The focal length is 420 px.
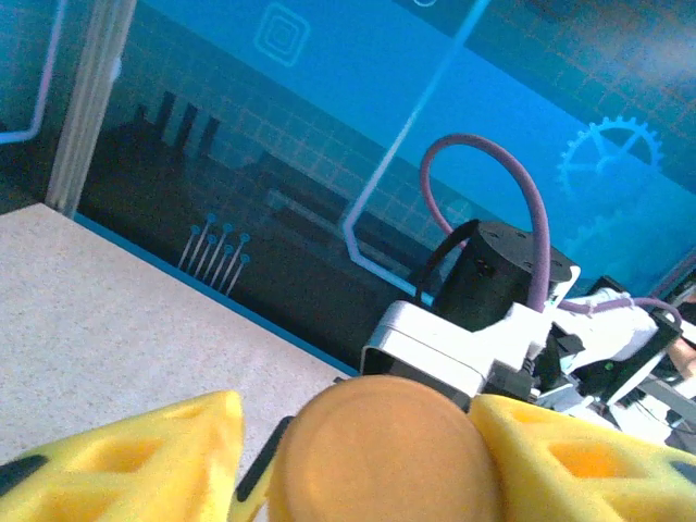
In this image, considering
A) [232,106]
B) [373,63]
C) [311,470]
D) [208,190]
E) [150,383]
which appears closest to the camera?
[311,470]

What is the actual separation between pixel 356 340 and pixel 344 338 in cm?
2.4

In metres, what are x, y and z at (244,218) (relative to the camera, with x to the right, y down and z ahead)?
(-0.193, -0.079, 0.790)

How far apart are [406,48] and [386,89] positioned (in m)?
0.07

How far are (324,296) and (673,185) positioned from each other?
0.61 metres

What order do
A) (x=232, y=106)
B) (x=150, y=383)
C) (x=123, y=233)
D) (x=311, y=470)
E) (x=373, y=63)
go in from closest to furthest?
(x=311, y=470), (x=150, y=383), (x=373, y=63), (x=232, y=106), (x=123, y=233)

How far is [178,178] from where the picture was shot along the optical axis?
0.78 metres

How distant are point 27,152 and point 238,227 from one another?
0.36 meters

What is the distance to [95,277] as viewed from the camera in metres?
0.70

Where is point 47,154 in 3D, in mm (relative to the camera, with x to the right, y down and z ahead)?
(-526, -185, 733)

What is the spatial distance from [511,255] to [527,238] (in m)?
0.04

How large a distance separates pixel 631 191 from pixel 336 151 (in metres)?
0.49

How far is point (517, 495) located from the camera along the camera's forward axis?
0.219 ft

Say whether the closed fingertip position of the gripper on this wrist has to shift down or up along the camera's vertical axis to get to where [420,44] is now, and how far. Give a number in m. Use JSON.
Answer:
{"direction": "up", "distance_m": 0.363}

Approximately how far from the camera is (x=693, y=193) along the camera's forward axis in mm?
665

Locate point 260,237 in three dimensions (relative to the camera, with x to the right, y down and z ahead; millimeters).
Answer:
(-165, -43, 799)

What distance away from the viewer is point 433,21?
626mm

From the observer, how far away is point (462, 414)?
0.254 ft

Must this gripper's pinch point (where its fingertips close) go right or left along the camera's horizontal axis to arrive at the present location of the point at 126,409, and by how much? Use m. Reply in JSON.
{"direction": "left", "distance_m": 0.288}

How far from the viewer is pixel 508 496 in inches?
2.75

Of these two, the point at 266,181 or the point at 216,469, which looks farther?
the point at 266,181

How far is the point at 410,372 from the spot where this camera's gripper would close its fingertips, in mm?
55

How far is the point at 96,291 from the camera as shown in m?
0.68

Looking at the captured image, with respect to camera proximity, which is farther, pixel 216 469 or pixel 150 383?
pixel 150 383

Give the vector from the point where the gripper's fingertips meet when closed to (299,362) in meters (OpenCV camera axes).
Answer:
(-0.092, 0.157, 0.699)

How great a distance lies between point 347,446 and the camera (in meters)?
0.07
